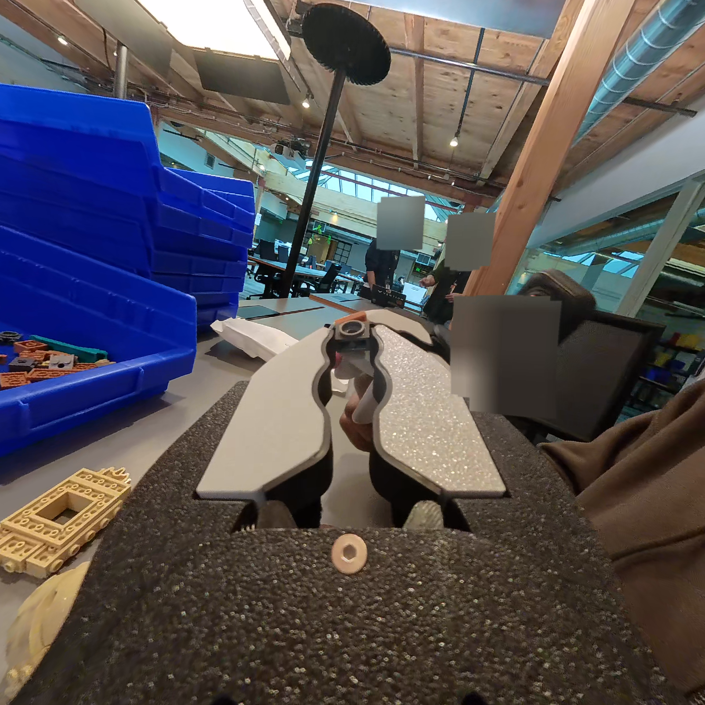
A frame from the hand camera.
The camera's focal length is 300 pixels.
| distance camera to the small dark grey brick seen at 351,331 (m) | 0.142 |
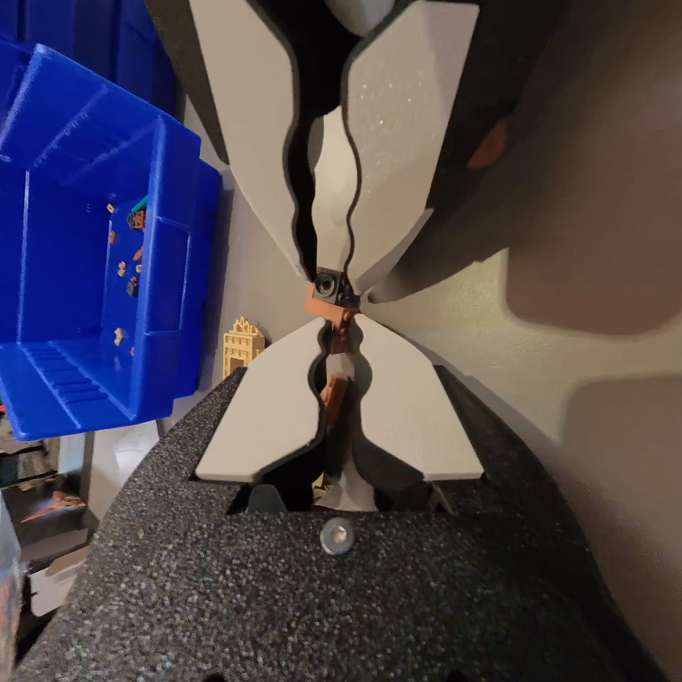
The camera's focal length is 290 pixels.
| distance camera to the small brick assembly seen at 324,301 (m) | 0.138 |
